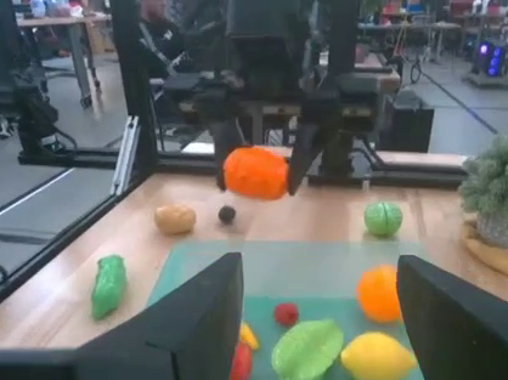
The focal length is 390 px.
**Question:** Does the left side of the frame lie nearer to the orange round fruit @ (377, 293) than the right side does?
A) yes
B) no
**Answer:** B)

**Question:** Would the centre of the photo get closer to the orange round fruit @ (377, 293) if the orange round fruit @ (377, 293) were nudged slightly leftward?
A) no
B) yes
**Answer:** B)

